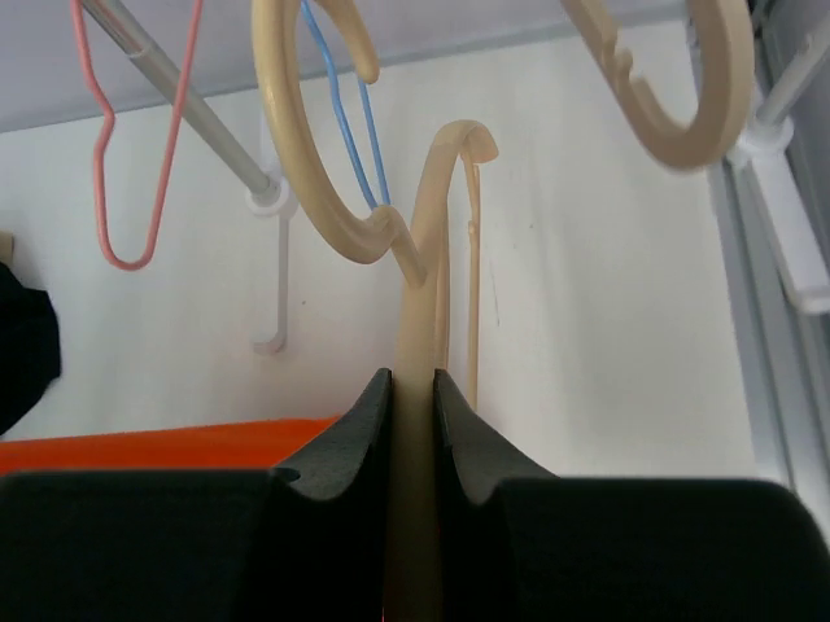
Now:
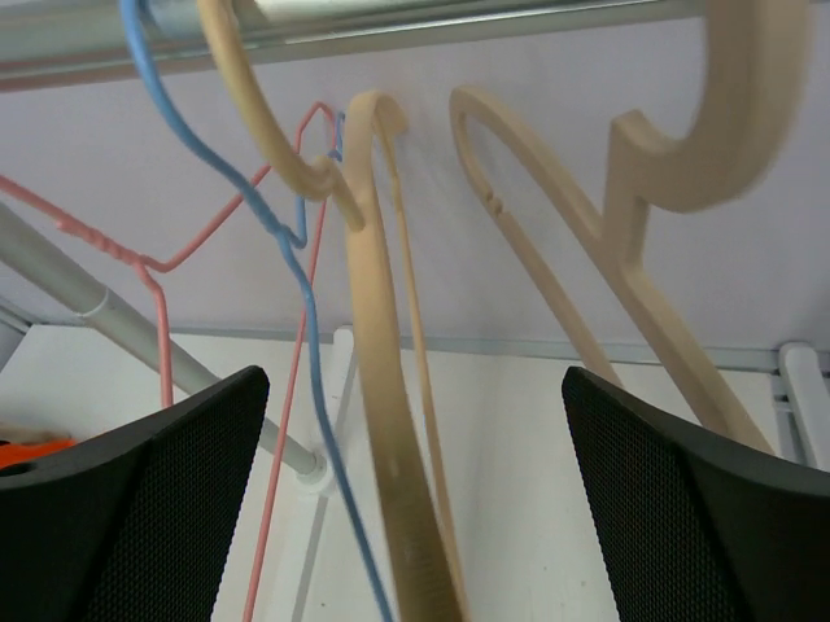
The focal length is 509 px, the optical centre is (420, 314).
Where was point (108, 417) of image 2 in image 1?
[44, 210]
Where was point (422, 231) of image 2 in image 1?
out of view
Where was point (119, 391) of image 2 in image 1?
[48, 184]
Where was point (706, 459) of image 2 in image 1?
on the gripper
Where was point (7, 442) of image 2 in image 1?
out of view
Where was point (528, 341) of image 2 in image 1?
[456, 39]
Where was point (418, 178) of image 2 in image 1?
out of view
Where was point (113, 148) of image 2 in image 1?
out of view
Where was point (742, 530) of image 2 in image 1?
on the gripper
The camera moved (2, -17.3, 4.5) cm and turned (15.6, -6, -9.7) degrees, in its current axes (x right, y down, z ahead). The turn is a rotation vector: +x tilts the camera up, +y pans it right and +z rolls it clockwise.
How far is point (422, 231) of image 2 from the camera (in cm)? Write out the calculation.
In image 1: out of view, so can't triangulate
Estimated depth ~ 48.3 cm
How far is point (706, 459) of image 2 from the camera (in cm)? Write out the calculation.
In image 1: it moves with the camera, so can't triangulate
Estimated depth ~ 8.2 cm
